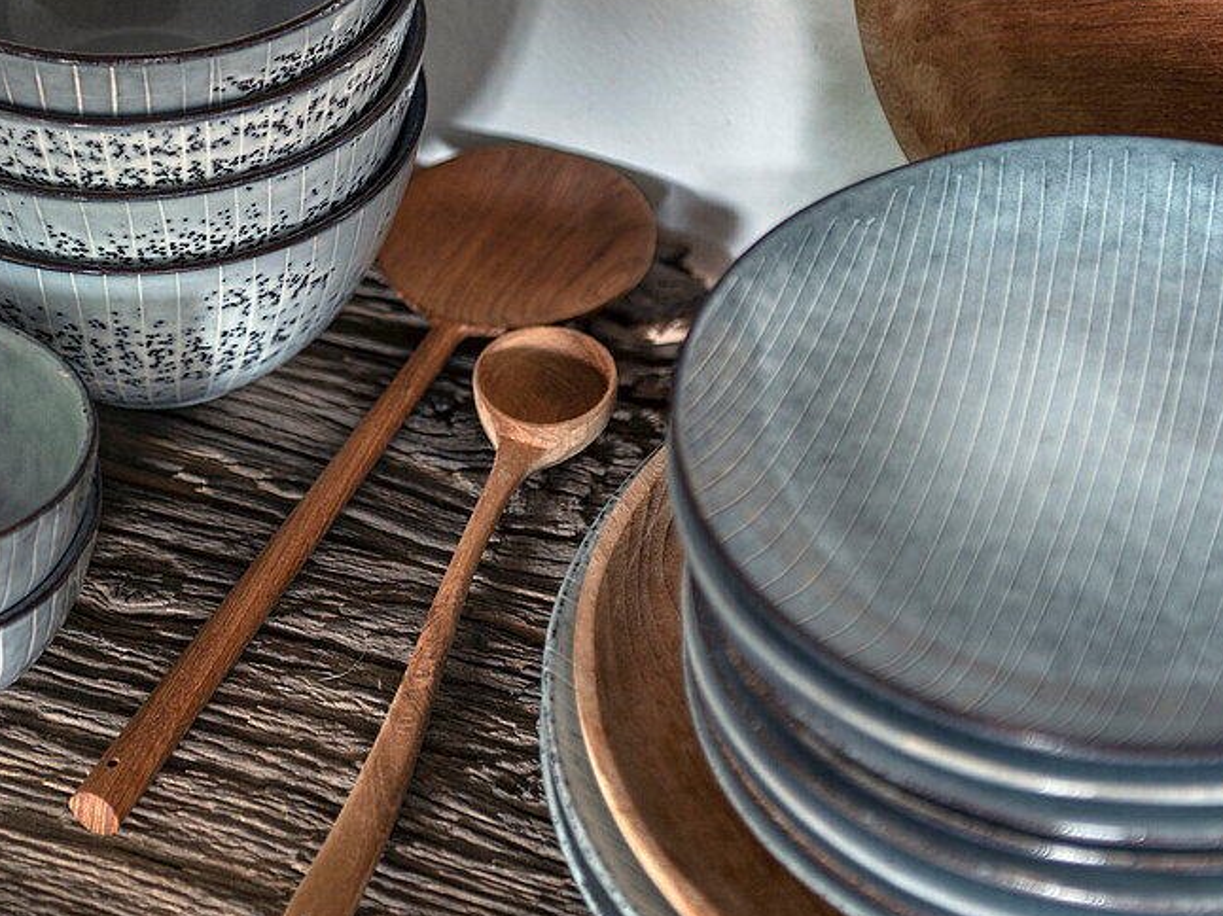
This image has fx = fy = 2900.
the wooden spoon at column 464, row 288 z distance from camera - 0.832 m
